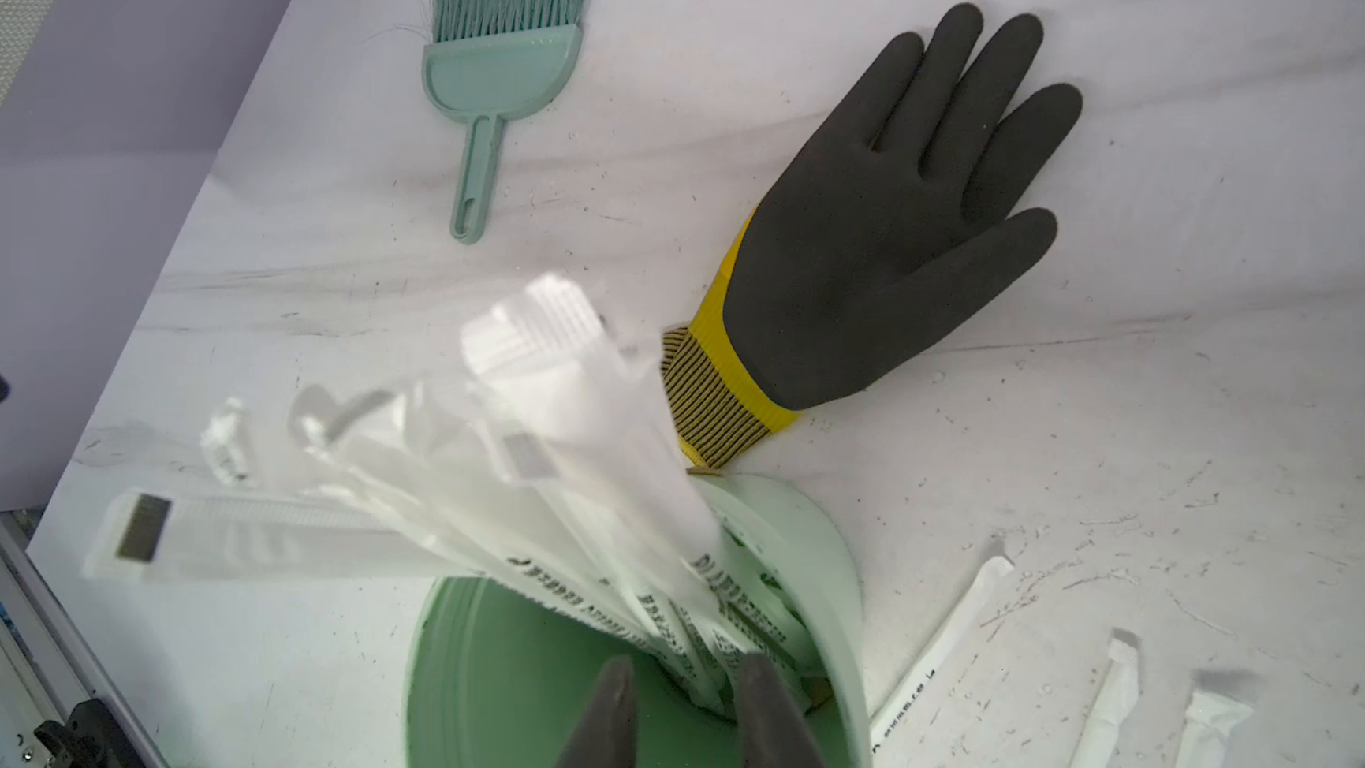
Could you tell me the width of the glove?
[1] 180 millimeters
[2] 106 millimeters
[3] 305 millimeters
[2] 106 millimeters

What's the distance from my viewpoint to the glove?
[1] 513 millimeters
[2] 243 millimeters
[2] 243 millimeters

